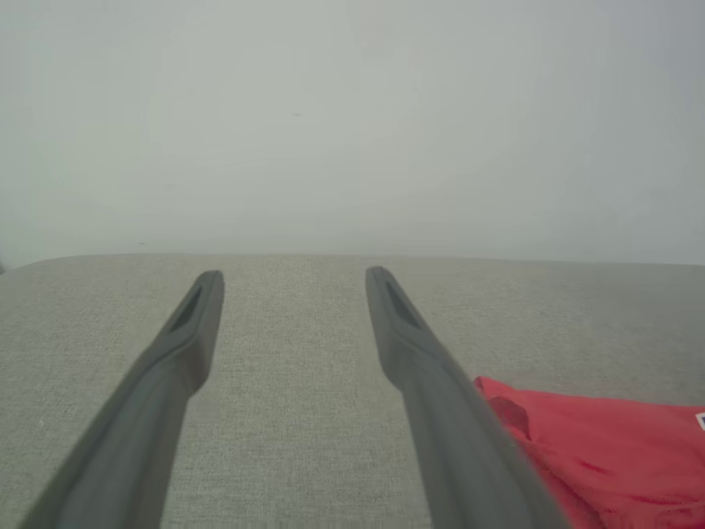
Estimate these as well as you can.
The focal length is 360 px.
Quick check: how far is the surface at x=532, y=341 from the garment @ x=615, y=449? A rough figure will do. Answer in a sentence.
The direct distance between the surface at x=532, y=341 and the garment @ x=615, y=449 works out to 13 centimetres.
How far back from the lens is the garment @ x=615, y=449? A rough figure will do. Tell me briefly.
From the lens, the garment @ x=615, y=449 is about 22 centimetres away.
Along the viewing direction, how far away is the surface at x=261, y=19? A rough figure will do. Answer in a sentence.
The z-distance from the camera to the surface at x=261, y=19 is 48 centimetres.
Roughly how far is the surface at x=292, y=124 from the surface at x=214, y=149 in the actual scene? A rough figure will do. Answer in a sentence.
A string stretched from the surface at x=292, y=124 to the surface at x=214, y=149 would measure 13 centimetres.
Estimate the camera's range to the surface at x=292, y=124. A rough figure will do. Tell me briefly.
The scene depth at the surface at x=292, y=124 is 55 centimetres.
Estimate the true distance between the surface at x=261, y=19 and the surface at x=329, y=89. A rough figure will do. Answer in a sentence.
The 3D distance between the surface at x=261, y=19 and the surface at x=329, y=89 comes to 13 centimetres.
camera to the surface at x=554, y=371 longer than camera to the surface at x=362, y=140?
nope
